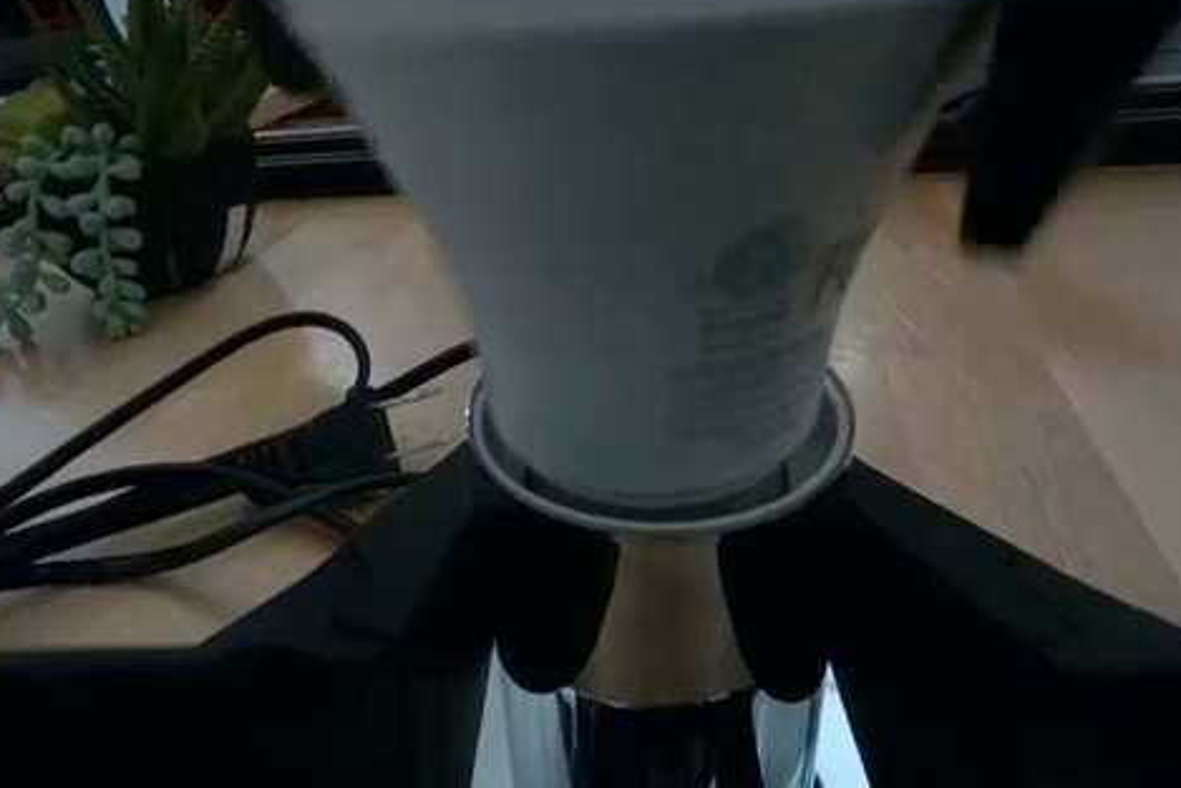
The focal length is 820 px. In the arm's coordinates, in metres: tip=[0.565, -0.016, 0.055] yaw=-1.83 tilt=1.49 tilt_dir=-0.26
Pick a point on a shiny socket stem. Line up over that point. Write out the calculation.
Shiny socket stem: pixel (655, 686)
Spot straight below the gripper: (670, 760)
Error right in the image ≈ -0.003 m
Error up in the image ≈ -0.029 m, ignoring height (the point only appears above the landing spot because of the viewpoint)
Image right, in the arm's axes = (cos(yaw), sin(yaw)) = (cos(-1.83), sin(-1.83)) = (-0.256, -0.967)
Image up, in the arm's axes = (-sin(yaw), cos(yaw)) = (0.967, -0.256)
Move = error right × image right + error up × image up = -0.003 × (-0.256, -0.967) + (-0.029) × (0.967, -0.256) = (-0.027, 0.010) m
Target = tip + move = (0.565, -0.016) + (-0.027, 0.010) = (0.538, -0.006) m
Distance to move = √((-0.027)² + 0.010²) = 0.029 m
Lined up before the move (within 0.02 m)? 0.029 ≥ 0.02, so no
